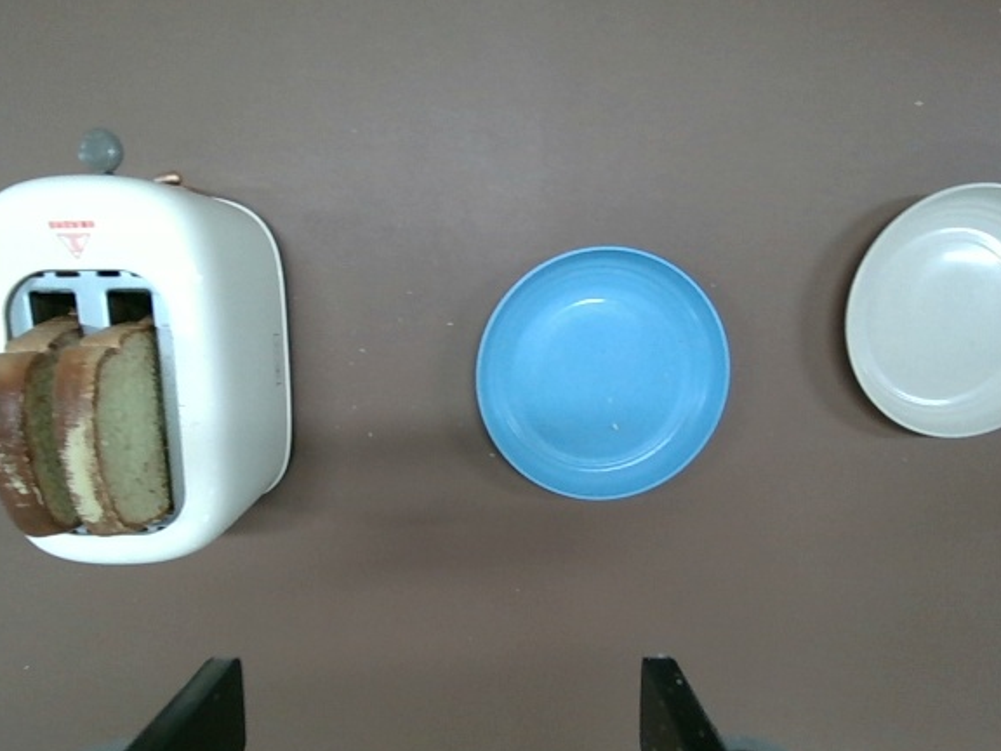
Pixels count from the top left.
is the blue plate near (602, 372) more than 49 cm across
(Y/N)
N.
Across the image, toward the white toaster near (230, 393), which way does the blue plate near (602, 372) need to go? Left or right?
Left.
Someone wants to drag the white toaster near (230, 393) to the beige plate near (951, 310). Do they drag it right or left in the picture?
Right.
